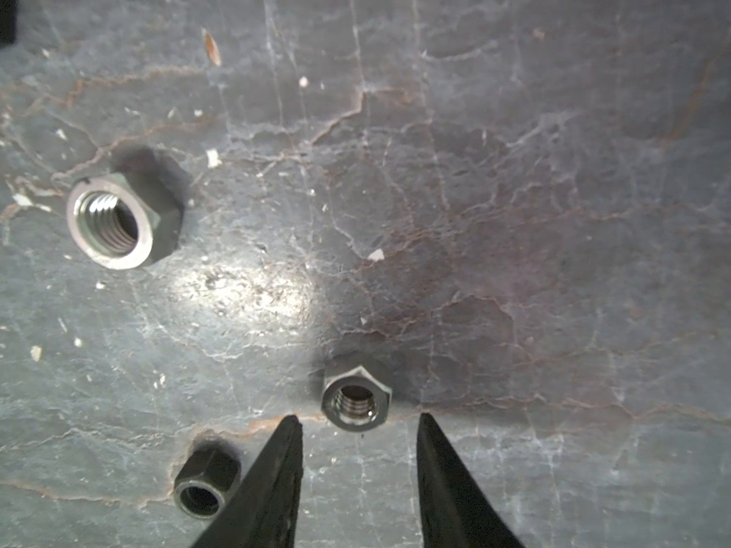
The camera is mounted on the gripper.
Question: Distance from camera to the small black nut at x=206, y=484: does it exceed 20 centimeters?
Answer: No

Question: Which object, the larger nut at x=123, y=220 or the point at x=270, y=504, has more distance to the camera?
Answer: The larger nut at x=123, y=220

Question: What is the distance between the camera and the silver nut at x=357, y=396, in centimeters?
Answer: 10.5 centimeters

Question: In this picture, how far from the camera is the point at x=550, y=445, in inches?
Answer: 4.4 inches

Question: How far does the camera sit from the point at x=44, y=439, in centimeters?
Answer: 12.7 centimeters

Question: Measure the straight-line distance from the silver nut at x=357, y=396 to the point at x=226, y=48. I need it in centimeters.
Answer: 10.2 centimeters

